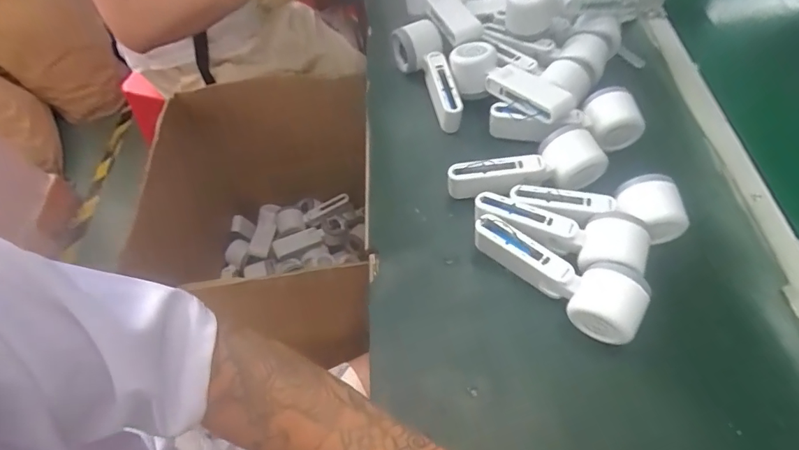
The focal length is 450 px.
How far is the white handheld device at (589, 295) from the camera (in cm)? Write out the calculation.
Opposite edges: (475, 241), (647, 308)
True span: about 17.4 cm
Span in the image = sqrt((647 - 475)^2 + (308 - 241)^2) = 185 px
Depth = focal length * true span / span in the image = 450 * 17.4 / 185 = 42.3 cm
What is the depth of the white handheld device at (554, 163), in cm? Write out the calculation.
Opposite edges: (454, 198), (602, 149)
True span: about 16.6 cm
Span in the image = sqrt((602 - 454)^2 + (198 - 149)^2) = 156 px
Depth = focal length * true span / span in the image = 450 * 16.6 / 156 = 47.9 cm
